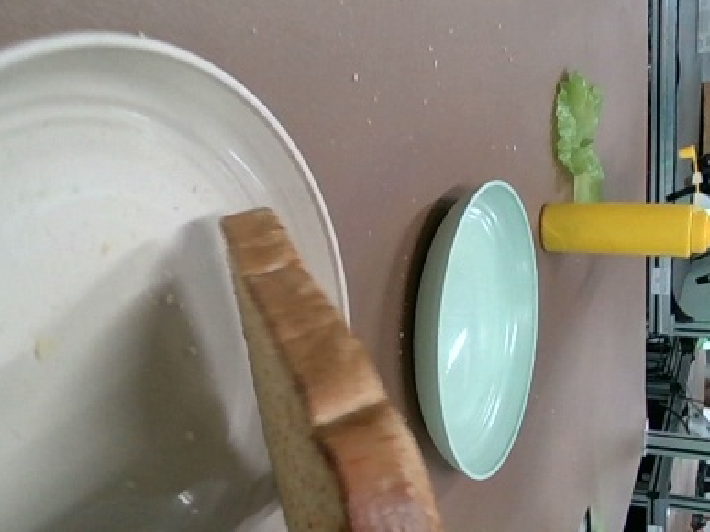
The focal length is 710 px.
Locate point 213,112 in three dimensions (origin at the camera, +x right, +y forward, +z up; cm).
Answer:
(-4.5, 24.1, 4.9)

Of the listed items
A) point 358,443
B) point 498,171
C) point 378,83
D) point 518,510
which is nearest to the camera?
point 358,443

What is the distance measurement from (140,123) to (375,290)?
184 mm

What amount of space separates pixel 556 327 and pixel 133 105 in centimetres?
61.7

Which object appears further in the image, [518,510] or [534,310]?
[518,510]

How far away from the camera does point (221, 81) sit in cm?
23.4

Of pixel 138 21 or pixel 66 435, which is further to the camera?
pixel 138 21

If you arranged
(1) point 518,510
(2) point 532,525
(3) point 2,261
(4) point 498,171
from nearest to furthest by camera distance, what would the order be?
(3) point 2,261, (4) point 498,171, (1) point 518,510, (2) point 532,525

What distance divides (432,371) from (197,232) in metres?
0.207

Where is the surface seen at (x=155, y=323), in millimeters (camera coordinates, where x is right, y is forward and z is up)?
(-60, 222, -18)

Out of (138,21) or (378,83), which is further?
(378,83)

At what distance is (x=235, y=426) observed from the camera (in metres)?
0.255

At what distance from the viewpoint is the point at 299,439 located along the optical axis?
16.6cm

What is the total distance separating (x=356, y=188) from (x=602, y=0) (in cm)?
70.4

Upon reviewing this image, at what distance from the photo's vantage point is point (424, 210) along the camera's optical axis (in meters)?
0.433

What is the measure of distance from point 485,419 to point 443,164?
0.618 ft

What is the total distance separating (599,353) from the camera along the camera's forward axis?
98.8 cm

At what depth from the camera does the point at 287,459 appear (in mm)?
197

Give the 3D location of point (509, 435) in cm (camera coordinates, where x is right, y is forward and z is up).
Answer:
(11.6, 52.0, -12.8)

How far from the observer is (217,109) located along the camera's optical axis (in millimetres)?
241

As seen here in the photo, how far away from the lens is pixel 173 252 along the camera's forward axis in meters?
0.233

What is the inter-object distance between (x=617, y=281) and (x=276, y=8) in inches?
36.65

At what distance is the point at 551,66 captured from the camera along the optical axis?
684mm
